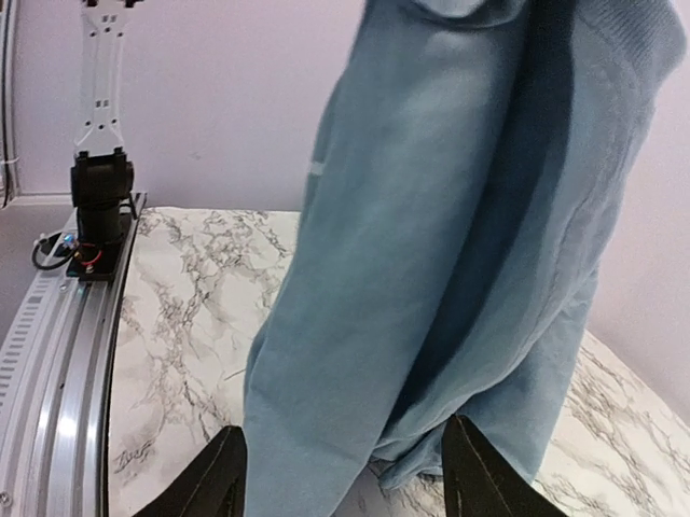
Q: Guess how far point [245, 81] is from the lens. Tell me briefly.
A: Relative to the camera, point [245, 81] sits at a depth of 25.2 inches.
Q: Give the depth of point [603, 491] relative to the camera. Tell me briefly.
A: Point [603, 491] lies at roughly 10.1 inches from the camera.
Q: Please tell me the depth of point [336, 32] as seen from the camera. Tell me briefly.
A: The camera sees point [336, 32] at a depth of 25.4 inches.
